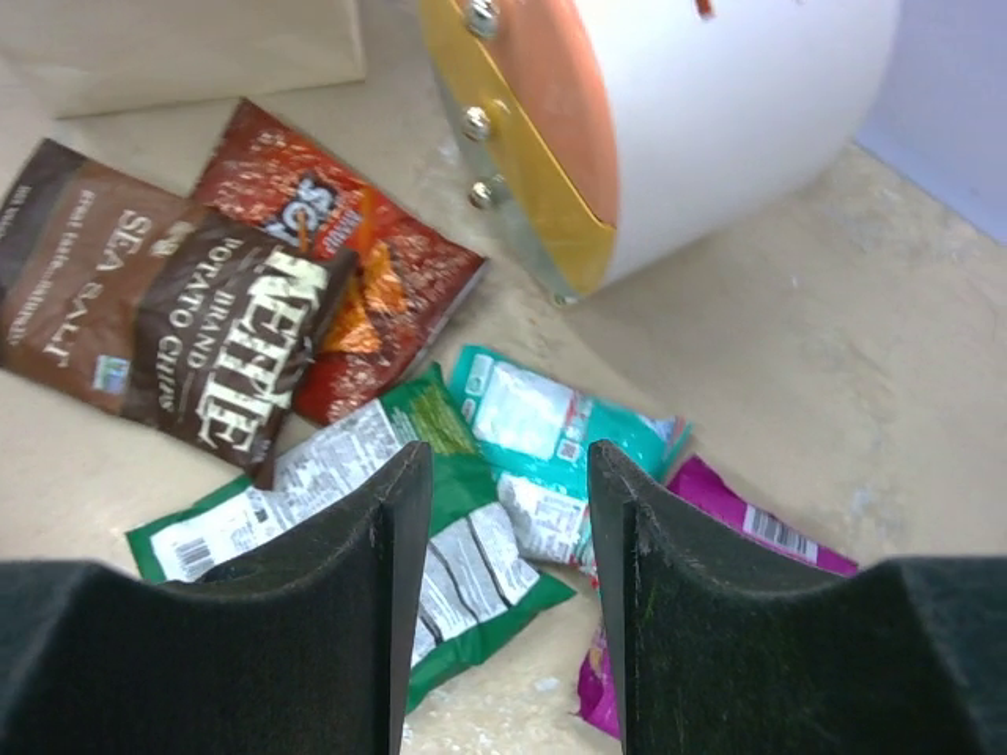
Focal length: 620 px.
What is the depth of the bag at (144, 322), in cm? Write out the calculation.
True size ≈ 16.1 cm
Edges: (109, 413), (191, 203)
Apparent size = √((191 − 109)² + (413 − 203)²) = 225 px
Distance from the camera = focal length × true size ÷ apparent size = 620 × 16.1 ÷ 225 = 44.4 cm
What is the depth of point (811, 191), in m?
0.512
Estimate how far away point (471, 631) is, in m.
0.381
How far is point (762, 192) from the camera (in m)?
0.354
